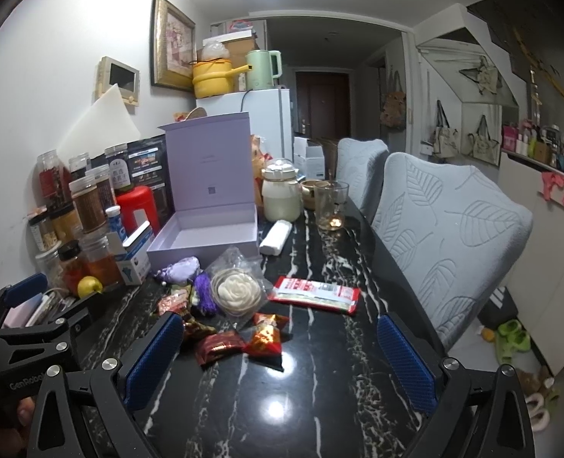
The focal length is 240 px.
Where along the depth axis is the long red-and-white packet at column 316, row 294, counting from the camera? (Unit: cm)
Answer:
That's 35.1 cm.
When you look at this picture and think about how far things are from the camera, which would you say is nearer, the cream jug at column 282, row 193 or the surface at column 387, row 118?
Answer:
The closer one is the cream jug at column 282, row 193.
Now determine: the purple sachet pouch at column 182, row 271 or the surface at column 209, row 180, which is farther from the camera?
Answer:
Looks like the surface at column 209, row 180.
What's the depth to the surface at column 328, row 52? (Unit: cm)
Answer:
249.4 cm.
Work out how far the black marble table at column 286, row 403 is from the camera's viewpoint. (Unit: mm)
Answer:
Maybe 200 mm.
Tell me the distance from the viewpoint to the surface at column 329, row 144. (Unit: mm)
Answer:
About 1305 mm from the camera.
